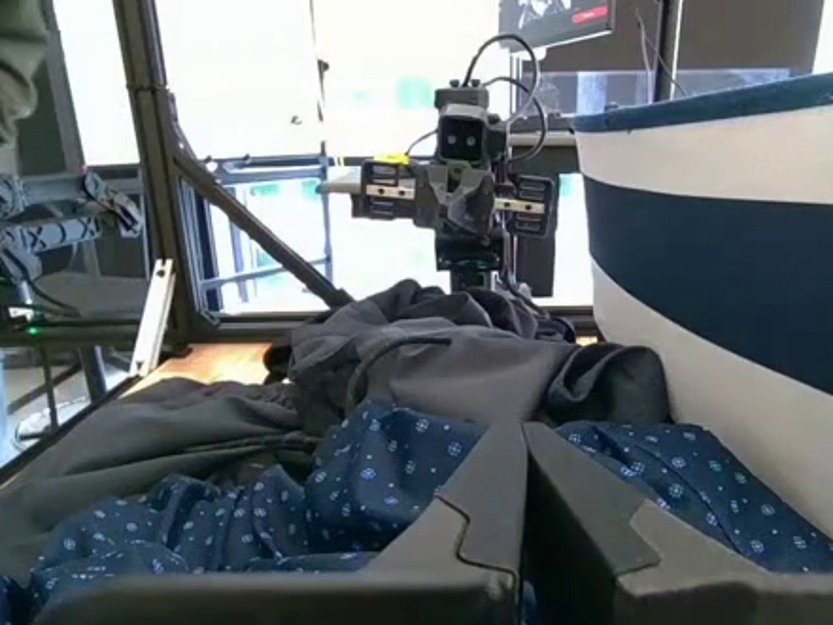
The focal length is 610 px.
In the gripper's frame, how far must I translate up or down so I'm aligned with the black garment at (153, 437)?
147 mm down
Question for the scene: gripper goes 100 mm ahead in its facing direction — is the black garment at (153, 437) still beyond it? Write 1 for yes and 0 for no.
1
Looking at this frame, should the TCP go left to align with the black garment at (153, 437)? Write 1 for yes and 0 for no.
1
